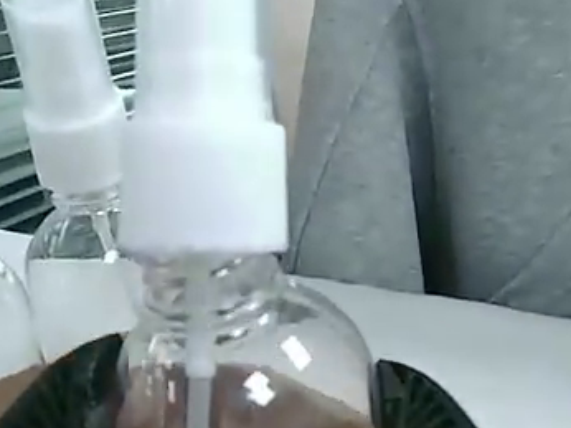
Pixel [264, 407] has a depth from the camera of 117 mm.
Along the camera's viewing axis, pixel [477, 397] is 274 mm out.
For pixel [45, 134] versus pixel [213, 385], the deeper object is pixel [45, 134].
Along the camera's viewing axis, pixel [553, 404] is 268 mm out.
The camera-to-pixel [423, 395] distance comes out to 115 mm.
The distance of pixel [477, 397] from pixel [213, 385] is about 183 mm.
